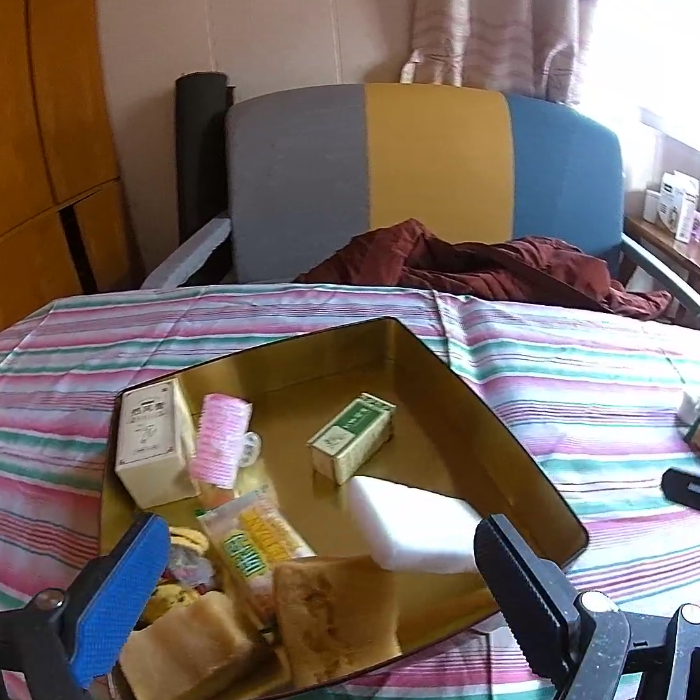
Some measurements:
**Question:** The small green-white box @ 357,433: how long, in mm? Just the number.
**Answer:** 77

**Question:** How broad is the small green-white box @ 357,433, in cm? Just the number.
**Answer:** 4.1

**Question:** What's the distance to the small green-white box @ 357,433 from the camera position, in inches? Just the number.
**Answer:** 11.5

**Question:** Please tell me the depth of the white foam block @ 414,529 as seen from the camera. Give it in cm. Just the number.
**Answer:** 18.3

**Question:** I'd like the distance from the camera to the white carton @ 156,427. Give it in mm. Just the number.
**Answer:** 287

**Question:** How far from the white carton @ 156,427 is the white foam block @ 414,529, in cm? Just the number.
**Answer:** 20.5

